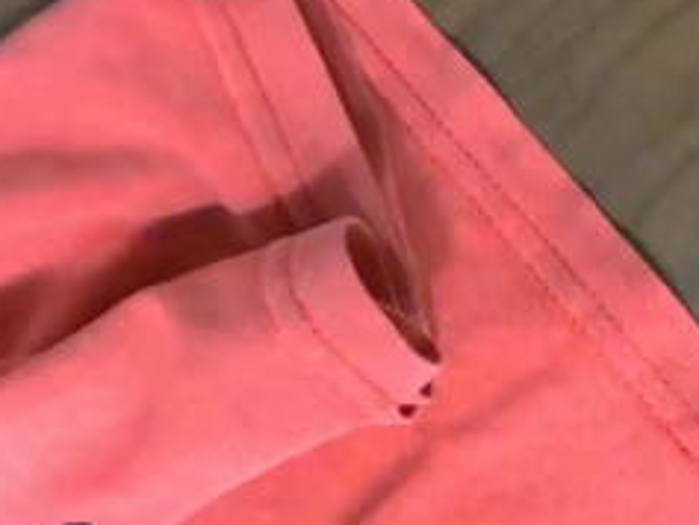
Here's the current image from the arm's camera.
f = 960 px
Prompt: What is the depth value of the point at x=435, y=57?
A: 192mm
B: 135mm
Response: A

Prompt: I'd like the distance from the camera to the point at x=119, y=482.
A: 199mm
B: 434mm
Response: A

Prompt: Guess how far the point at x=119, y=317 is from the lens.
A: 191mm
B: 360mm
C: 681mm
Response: A

